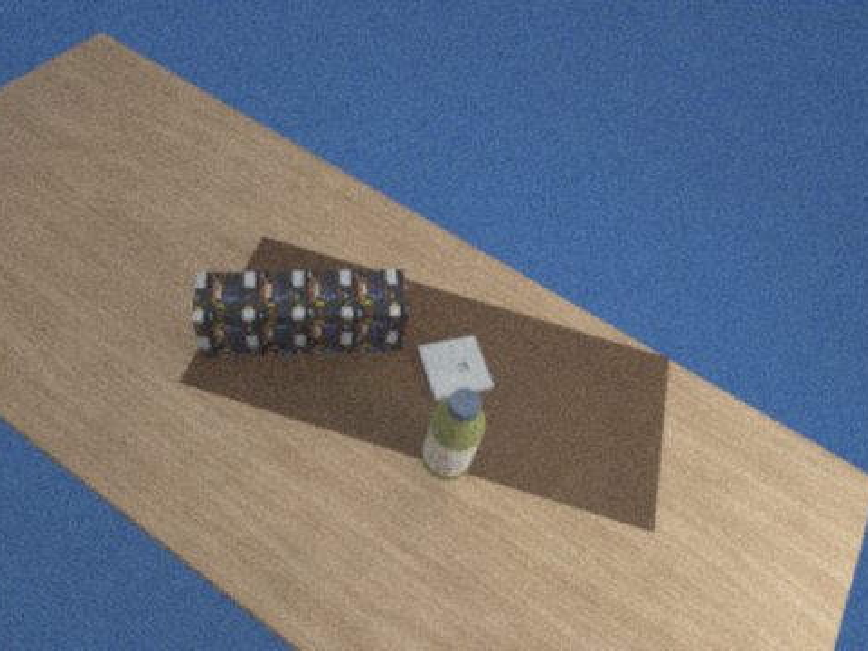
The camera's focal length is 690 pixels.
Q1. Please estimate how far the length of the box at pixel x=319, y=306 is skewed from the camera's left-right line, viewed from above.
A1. about 7°

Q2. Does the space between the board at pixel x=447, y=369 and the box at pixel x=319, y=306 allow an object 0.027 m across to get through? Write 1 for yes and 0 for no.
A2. 0

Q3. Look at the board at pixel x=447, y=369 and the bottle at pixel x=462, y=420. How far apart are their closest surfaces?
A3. about 0.042 m

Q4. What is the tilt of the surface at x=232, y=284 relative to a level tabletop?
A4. about 0°

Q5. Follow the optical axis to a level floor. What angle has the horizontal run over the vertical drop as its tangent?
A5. about 35°

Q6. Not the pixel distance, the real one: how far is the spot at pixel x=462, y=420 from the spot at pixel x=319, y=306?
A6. about 0.213 m

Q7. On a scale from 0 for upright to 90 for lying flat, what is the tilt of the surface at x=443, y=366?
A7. about 90°

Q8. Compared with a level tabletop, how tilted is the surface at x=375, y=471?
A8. about 0°

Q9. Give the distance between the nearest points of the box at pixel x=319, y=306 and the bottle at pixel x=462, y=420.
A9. about 0.116 m

